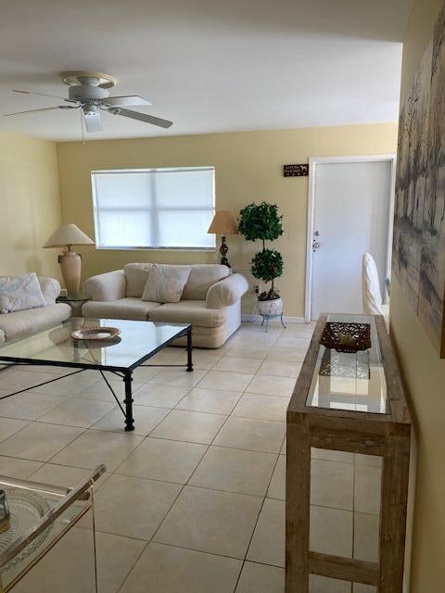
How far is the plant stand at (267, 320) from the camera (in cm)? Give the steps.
Endpoints: (260, 324), (283, 320)
Real size ≈ 28.6 cm
Apparent size = √((283 - 260)² + (324 - 320)²) = 23 px
Focal length ≈ 460 px
Depth = focal length · real size / apparent size = 460 · 28.6 / 23 = 572.0 cm
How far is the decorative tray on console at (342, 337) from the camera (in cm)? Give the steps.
Endpoints: (320, 338), (371, 338)
Real size ≈ 26.1 cm
Apparent size = 371 - 320 = 51 px
Depth = focal length · real size / apparent size = 460 · 26.1 / 51 = 235.4 cm
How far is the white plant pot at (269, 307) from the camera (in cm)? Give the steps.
Endpoints: (257, 307), (282, 307)
Real size ≈ 29.5 cm
Apparent size = 282 - 257 = 25 px
Depth = focal length · real size / apparent size = 460 · 29.5 / 25 = 542.8 cm
